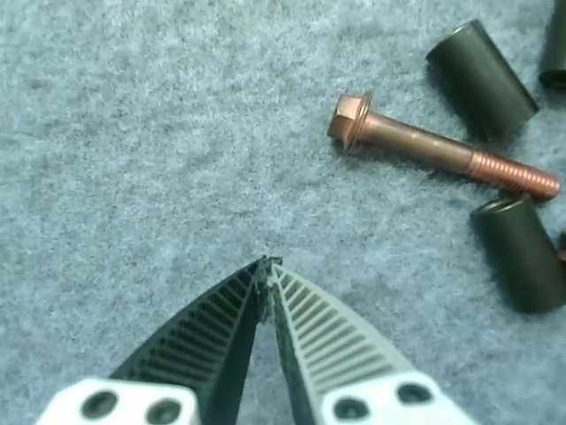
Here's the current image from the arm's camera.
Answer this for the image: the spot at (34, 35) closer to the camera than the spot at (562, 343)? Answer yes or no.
No
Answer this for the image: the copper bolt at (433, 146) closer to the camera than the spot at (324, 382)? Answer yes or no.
No
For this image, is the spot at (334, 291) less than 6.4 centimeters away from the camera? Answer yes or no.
No
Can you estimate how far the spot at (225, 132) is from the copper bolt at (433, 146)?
Roughly 7.3 centimeters
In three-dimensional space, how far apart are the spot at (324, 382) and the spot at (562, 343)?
Roughly 10.1 centimeters
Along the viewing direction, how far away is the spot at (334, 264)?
Roughly 14.2 centimeters
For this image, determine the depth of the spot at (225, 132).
Roughly 14.6 centimeters
